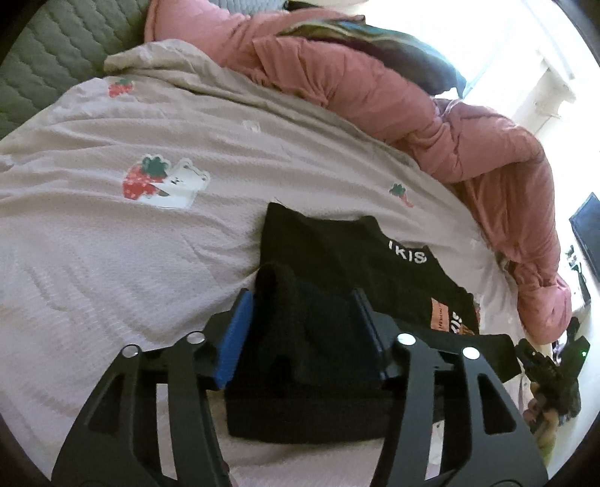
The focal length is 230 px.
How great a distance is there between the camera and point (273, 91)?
1.281 ft

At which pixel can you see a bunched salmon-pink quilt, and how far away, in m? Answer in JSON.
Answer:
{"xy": [412, 100], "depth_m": 0.421}

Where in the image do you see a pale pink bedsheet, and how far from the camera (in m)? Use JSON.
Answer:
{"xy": [112, 243], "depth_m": 0.152}

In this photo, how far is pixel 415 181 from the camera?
488 mm

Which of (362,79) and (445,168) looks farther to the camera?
(445,168)

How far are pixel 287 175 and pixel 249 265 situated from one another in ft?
0.479

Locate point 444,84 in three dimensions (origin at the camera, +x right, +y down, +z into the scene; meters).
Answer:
(0.403, -0.429, 0.438)

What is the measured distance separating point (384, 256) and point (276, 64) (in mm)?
399

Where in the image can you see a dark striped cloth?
[375,41]

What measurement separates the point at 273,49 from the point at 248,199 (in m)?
0.337

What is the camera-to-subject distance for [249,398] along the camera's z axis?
0.129m

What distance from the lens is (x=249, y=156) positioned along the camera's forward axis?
0.288 m

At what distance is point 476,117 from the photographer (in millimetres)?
425

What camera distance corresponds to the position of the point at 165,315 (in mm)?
144

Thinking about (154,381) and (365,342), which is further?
(365,342)

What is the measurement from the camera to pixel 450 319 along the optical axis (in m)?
0.266

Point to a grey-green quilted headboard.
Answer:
(44, 59)

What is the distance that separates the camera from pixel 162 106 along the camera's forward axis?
0.272 metres

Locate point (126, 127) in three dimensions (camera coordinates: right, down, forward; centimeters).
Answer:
(-22.2, -14.3, 20.9)

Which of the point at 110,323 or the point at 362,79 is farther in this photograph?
the point at 362,79

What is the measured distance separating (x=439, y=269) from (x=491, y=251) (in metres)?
0.425
